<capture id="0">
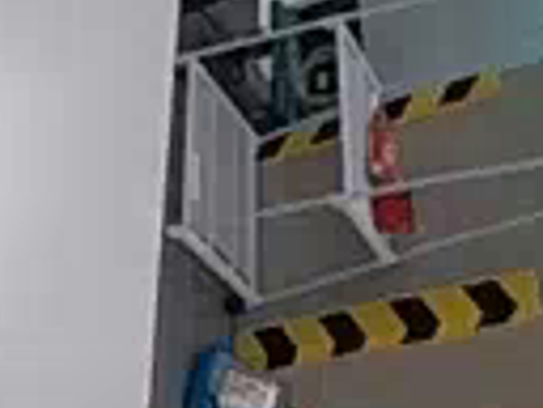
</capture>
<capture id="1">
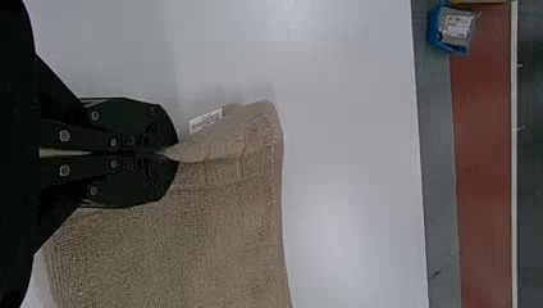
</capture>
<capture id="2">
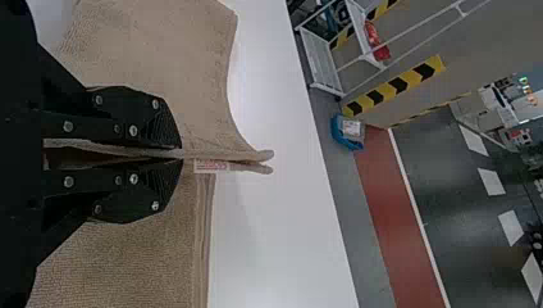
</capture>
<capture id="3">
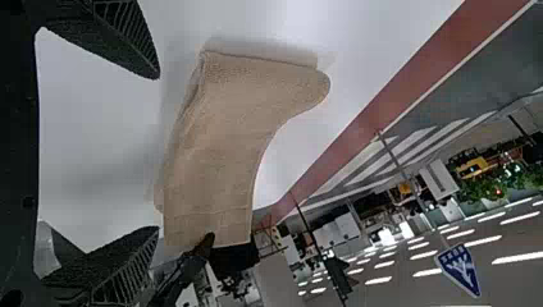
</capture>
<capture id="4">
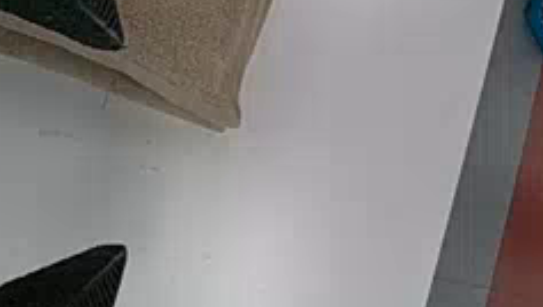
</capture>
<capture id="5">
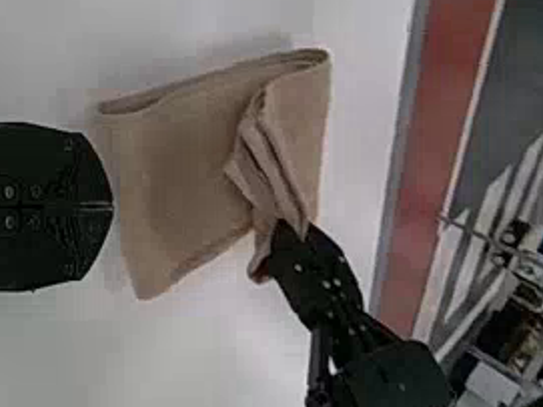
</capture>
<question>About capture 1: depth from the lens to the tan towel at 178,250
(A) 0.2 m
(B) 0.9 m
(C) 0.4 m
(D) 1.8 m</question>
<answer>A</answer>
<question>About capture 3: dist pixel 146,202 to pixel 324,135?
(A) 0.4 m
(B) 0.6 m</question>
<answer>A</answer>
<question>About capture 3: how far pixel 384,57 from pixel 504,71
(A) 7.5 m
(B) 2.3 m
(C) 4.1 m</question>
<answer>C</answer>
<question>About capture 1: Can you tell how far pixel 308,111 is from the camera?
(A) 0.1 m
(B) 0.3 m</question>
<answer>B</answer>
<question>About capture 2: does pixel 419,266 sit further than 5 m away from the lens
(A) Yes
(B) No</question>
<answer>B</answer>
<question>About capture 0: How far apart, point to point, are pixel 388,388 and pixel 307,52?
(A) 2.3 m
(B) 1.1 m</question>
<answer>B</answer>
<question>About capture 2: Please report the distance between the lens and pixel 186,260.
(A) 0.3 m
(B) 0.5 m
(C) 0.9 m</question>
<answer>A</answer>
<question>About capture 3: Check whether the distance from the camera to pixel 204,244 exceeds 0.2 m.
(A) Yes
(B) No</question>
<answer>A</answer>
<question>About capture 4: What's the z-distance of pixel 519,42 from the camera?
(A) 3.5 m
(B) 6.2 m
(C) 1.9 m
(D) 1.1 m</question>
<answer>C</answer>
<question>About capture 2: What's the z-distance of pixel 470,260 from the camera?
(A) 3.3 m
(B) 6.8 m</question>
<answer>A</answer>
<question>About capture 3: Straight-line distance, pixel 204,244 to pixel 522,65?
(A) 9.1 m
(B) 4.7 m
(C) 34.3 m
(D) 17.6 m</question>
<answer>B</answer>
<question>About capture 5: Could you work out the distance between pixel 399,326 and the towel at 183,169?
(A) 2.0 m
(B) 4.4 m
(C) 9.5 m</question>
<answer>B</answer>
